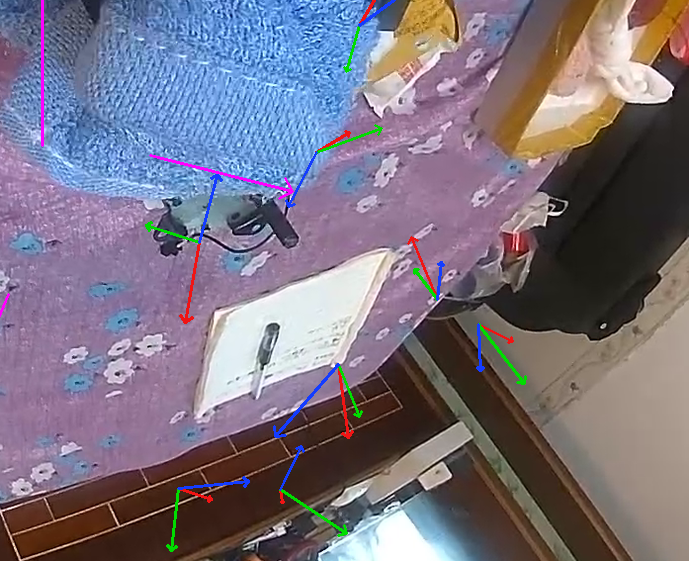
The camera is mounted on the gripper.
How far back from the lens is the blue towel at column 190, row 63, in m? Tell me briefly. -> Looks like 0.090 meters.
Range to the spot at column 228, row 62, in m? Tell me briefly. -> 0.091 meters.
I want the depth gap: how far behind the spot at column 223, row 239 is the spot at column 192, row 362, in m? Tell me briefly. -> Estimated 0.116 meters.
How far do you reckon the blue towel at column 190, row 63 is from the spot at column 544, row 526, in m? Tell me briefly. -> Best guess: 1.858 meters.
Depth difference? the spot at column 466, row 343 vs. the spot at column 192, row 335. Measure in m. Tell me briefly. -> Looks like 1.401 meters.
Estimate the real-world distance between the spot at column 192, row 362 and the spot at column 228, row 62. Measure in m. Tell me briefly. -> Just about 0.426 meters.
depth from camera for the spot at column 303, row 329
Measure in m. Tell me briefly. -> The depth is 0.566 meters.
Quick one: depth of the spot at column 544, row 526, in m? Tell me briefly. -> 1.652 meters or so.
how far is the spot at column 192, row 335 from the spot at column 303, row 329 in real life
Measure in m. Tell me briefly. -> About 0.139 meters, straight-line.
